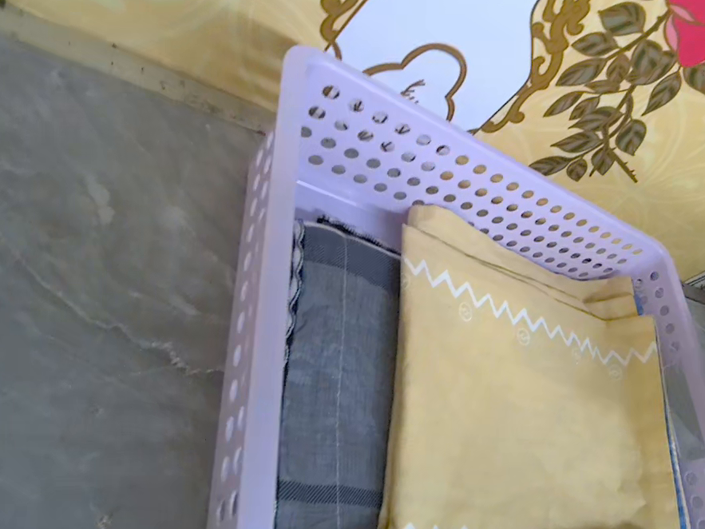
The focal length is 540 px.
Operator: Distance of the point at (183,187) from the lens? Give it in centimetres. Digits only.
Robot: 30.0
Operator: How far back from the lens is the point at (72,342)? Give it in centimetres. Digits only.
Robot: 24.4
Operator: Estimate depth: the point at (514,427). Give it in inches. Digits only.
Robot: 12.2
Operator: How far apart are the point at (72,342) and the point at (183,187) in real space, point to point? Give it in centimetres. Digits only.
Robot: 9.0
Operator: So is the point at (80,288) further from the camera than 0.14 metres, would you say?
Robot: yes
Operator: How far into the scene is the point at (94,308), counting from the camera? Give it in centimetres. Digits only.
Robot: 25.4
